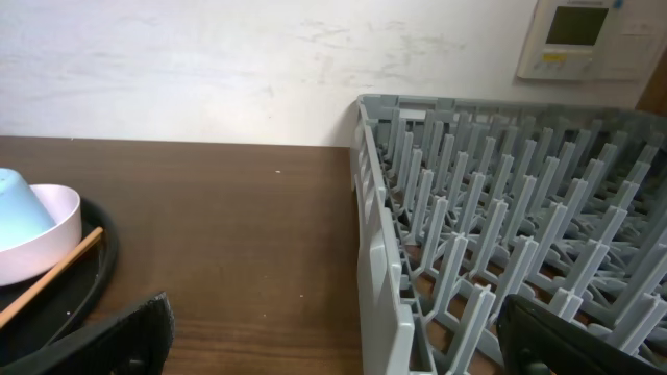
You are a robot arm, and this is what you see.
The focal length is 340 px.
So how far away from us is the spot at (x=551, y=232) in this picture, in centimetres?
It's 29.8 cm away.
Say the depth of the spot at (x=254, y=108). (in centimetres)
Its depth is about 58.7 cm.
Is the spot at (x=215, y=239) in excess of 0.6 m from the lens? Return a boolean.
false
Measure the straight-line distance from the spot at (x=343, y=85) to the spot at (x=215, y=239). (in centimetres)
33.1 cm
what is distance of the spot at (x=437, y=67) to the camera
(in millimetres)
That's 553 mm.
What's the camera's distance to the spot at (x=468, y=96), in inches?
It's about 22.7 in away.
